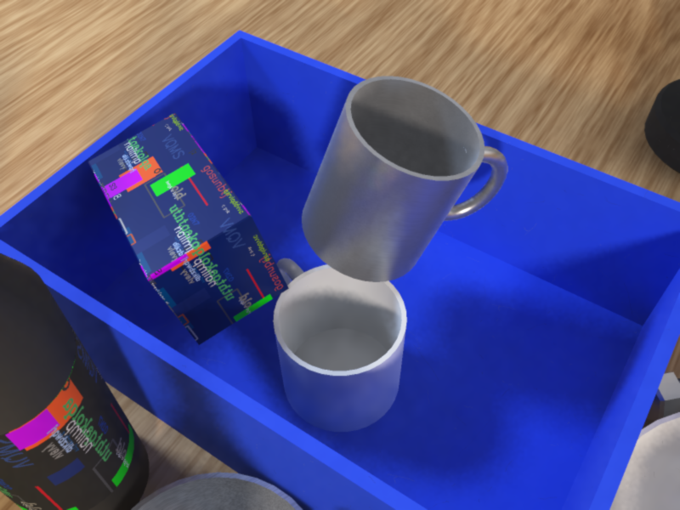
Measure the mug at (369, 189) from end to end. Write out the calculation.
True size: about 12.5 cm
Opposite edges: (309, 242), (463, 108)
Size in the image = sqrt((463 - 309)^2 + (242 - 108)^2) = 204 px
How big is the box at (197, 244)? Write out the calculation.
True size: about 14.2 cm
Opposite edges: (136, 135), (239, 319)
Size in the image = sqrt((239 - 136)^2 + (319 - 135)^2) = 211 px
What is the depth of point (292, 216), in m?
0.57
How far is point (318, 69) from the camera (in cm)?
50.8
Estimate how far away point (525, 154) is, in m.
0.45
